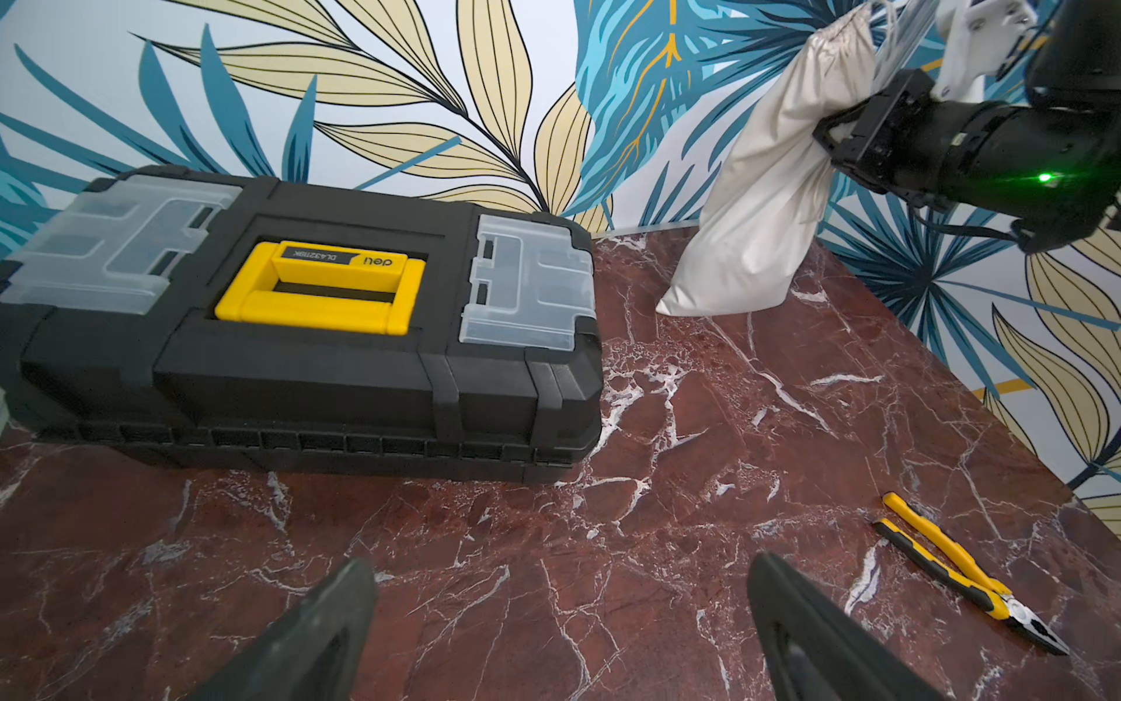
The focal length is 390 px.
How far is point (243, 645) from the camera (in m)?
0.299
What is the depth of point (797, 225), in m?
0.424
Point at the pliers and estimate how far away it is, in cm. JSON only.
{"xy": [978, 587], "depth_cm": 39.6}
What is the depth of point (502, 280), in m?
0.303
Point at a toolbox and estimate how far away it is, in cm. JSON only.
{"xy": [235, 322], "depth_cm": 25.1}
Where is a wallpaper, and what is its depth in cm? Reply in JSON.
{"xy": [570, 108], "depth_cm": 51.7}
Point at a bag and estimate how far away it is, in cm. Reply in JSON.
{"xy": [765, 208], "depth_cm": 41.9}
